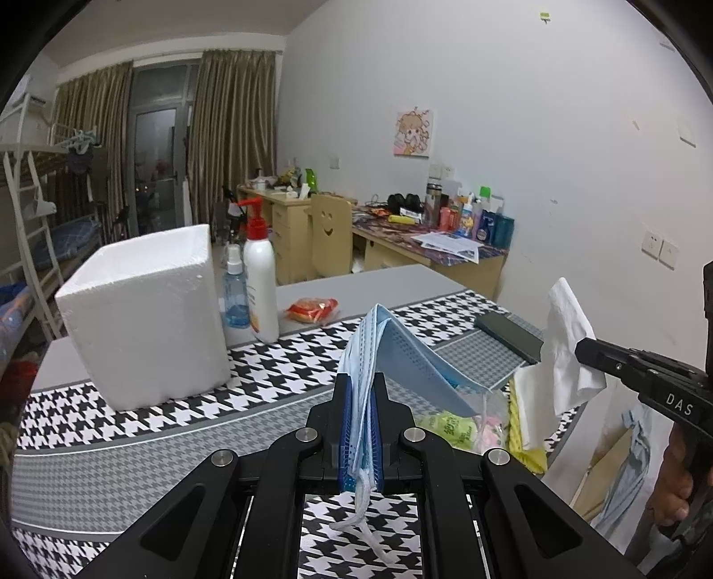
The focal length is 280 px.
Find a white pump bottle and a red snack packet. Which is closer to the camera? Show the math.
White pump bottle: pixel (261, 285), depth: about 33.3 cm
Red snack packet: pixel (312, 310), depth: about 42.7 cm
Compare the depths: 33.3 < 42.7
Closer to the camera: white pump bottle
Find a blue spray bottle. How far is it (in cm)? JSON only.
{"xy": [235, 290], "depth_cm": 38.0}
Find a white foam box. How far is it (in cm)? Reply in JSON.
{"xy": [143, 316], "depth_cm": 19.7}
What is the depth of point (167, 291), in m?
0.201
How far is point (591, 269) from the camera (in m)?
0.791
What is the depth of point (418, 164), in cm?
141.1
